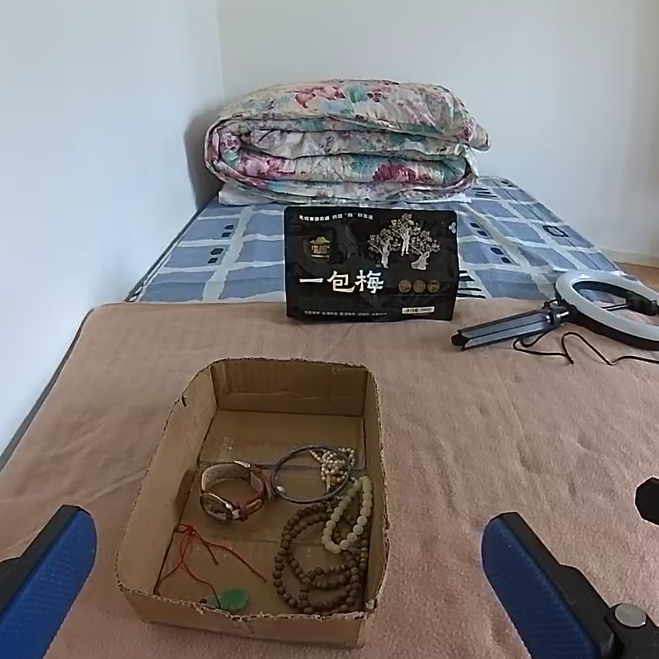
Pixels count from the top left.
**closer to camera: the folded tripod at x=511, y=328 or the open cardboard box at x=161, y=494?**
the open cardboard box

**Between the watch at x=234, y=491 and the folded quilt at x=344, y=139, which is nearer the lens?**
the watch

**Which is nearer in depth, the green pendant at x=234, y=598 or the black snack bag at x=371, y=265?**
the green pendant

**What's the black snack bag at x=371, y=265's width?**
15.2 centimetres

